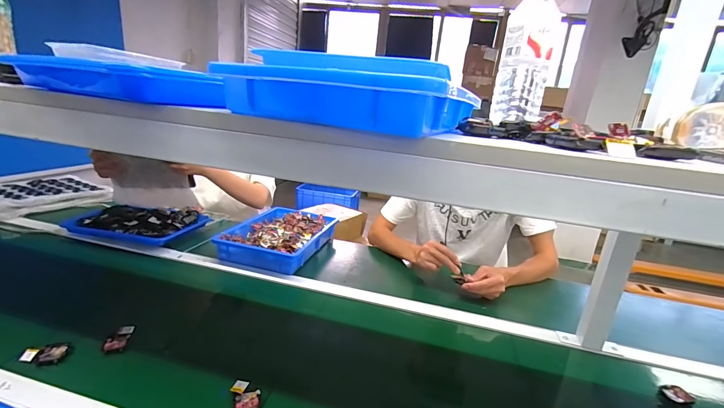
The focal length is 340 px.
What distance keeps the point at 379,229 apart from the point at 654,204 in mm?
830

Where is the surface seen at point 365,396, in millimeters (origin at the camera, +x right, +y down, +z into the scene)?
(12, 717, 1266)

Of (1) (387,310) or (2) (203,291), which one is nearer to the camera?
(2) (203,291)

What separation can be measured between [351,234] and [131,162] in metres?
1.669

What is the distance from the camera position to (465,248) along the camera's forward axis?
1066mm

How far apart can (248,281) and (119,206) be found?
1.465 feet

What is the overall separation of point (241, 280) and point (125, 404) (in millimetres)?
517

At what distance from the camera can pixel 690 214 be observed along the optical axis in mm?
259

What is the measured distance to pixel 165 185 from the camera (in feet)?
3.268

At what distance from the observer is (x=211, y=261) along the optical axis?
2.930 ft

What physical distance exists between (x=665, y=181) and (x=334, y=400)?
1252mm

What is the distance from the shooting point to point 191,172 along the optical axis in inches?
37.98

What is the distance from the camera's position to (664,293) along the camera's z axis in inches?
78.75

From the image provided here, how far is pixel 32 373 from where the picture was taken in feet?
1.665

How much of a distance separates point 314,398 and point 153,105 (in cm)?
117.2

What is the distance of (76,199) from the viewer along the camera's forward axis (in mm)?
1117

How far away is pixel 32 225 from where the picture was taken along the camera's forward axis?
3.118 ft

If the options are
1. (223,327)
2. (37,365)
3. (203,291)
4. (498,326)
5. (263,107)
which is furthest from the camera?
(223,327)

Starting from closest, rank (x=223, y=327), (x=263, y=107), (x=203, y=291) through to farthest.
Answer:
(x=263, y=107) < (x=203, y=291) < (x=223, y=327)

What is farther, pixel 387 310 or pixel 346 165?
pixel 387 310

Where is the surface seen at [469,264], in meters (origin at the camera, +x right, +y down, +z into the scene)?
(0.346, 0.193, 1.092)

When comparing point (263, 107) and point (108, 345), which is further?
point (108, 345)

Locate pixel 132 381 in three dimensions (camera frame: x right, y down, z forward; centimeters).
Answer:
(-35.7, 27.7, 52.9)
